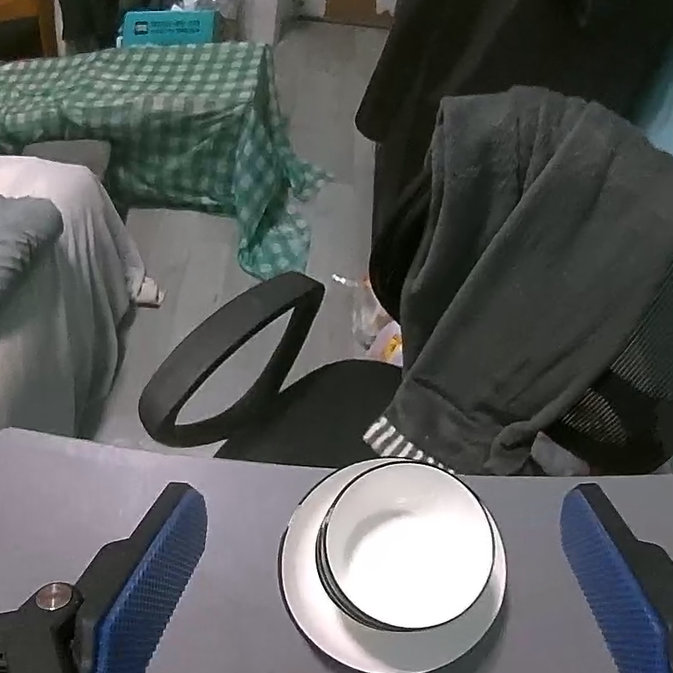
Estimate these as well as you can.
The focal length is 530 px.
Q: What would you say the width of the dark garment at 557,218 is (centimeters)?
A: Close to 25.7 centimeters.
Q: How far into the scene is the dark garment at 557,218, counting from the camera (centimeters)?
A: About 50.9 centimeters from the camera.
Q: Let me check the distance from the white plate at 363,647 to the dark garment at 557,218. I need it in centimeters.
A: Around 43.3 centimeters.
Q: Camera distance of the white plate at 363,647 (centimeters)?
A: Estimated at 32.5 centimeters.
